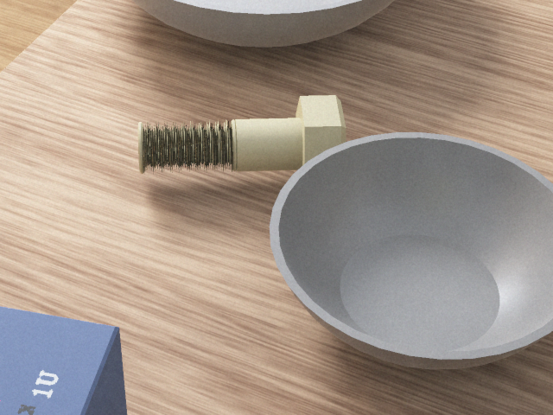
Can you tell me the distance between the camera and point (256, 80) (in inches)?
18.92

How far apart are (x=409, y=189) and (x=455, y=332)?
2.35 inches

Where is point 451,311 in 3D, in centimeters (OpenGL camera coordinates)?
(5.9, -3.5, -38.4)

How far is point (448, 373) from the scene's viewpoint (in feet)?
1.214

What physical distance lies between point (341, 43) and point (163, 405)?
0.207 metres

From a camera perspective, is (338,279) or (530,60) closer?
(338,279)

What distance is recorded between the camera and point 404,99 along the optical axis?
1.557 ft

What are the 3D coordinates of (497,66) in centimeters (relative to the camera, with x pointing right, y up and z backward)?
(9.5, 6.1, -49.4)

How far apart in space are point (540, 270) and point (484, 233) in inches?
1.10

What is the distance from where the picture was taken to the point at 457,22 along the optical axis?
0.517 m

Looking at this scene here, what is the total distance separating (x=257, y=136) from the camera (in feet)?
1.367

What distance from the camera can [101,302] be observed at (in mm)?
388

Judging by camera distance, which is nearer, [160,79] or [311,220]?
[311,220]

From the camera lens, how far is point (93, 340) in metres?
0.280

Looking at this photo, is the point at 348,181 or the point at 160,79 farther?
the point at 160,79

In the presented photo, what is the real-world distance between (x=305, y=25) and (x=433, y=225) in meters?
0.099

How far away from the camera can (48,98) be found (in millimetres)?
467
